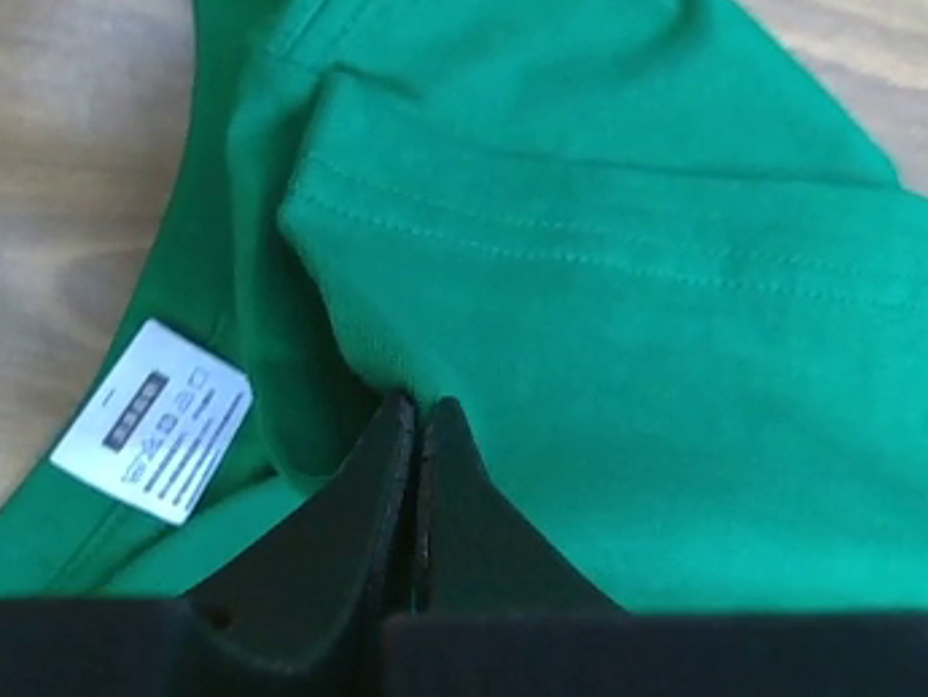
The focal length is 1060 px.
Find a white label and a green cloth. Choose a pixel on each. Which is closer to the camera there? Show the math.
White label: at (151, 437), depth ≈ 19.6 cm
Green cloth: at (509, 170), depth ≈ 21.7 cm
Depths: 19.6 < 21.7
Closer to the camera: white label
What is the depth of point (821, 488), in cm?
25.0
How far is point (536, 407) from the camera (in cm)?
22.7
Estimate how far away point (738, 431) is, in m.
0.24
